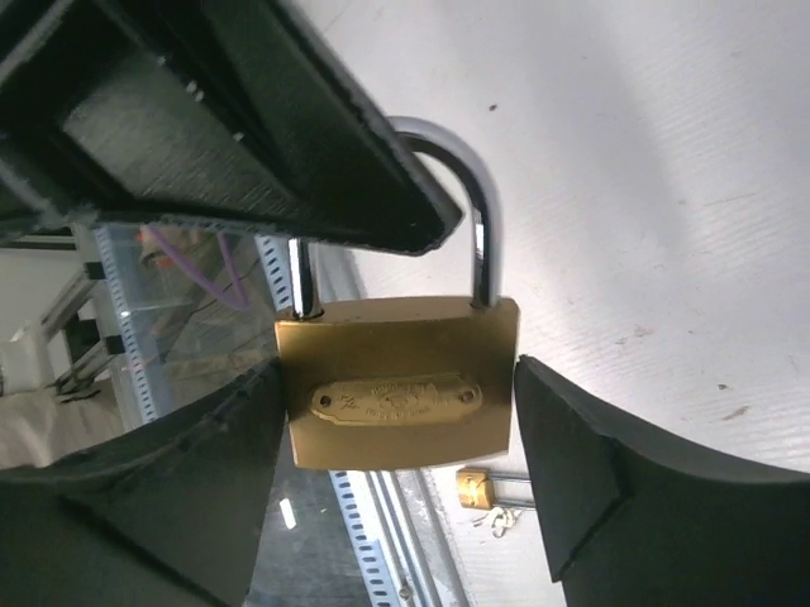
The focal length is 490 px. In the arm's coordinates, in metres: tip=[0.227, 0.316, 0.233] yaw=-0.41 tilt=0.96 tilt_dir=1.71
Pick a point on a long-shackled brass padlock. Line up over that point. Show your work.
Long-shackled brass padlock: at (398, 382)
Spot straight below the gripper: (402, 365)
Error right in the picture ≈ 0.009 m
Error up in the picture ≈ -0.001 m
Picture right, in the arm's axes = (cos(yaw), sin(yaw)) = (cos(-0.41), sin(-0.41)) = (0.917, -0.399)
Picture up, in the arm's axes = (-sin(yaw), cos(yaw)) = (0.399, 0.917)
Move = error right * picture right + error up * picture up = 0.009 * (0.917, -0.399) + (-0.001) * (0.399, 0.917) = (0.008, -0.005) m
Target = tip + move = (0.227, 0.316) + (0.008, -0.005) = (0.235, 0.311) m
Length of the move = sqrt(0.008^2 + (-0.005)^2) = 0.009 m
Already lined up (within 0.02 m)? 0.009 < 0.02, so yes
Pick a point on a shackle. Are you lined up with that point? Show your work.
Shackle: at (432, 139)
Spot straight below the gripper: (402, 365)
Error right in the picture ≈ 0.021 m
Error up in the picture ≈ 0.060 m
Picture right, in the arm's axes = (cos(yaw), sin(yaw)) = (cos(-0.41), sin(-0.41)) = (0.917, -0.399)
Picture up, in the arm's axes = (-sin(yaw), cos(yaw)) = (0.399, 0.917)
Move = error right * picture right + error up * picture up = 0.021 * (0.917, -0.399) + 0.060 * (0.399, 0.917) = (0.043, 0.047) m
Target = tip + move = (0.227, 0.316) + (0.043, 0.047) = (0.270, 0.363) m
Length of the move = sqrt(0.043^2 + 0.047^2) = 0.064 m
Lined up (within 0.02 m)? 0.064 >= 0.02, so no
